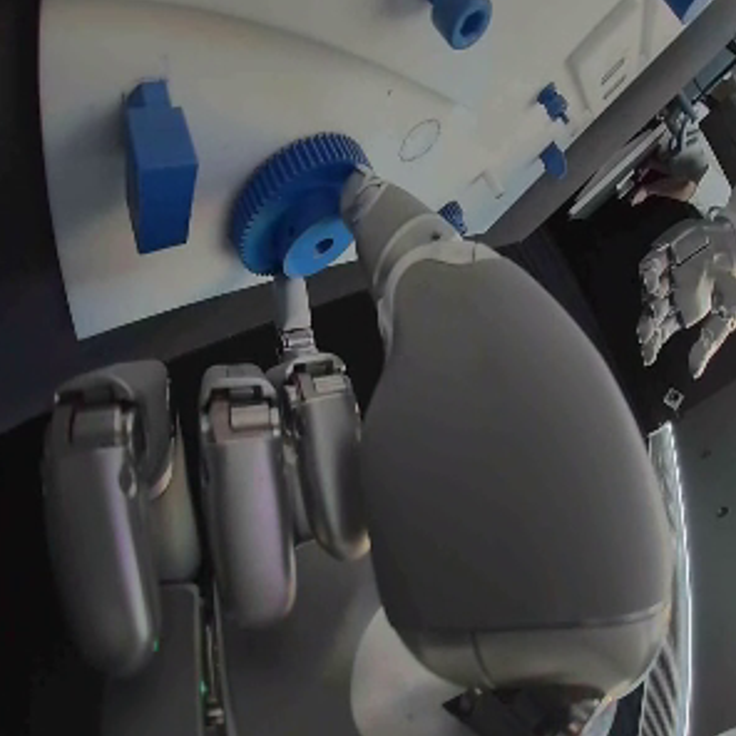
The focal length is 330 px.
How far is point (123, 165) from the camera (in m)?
0.07
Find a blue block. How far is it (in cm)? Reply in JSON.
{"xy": [160, 167], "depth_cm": 5.1}
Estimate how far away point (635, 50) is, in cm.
17.0
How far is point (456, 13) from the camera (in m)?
0.06
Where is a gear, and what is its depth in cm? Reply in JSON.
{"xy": [294, 200], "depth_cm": 11.1}
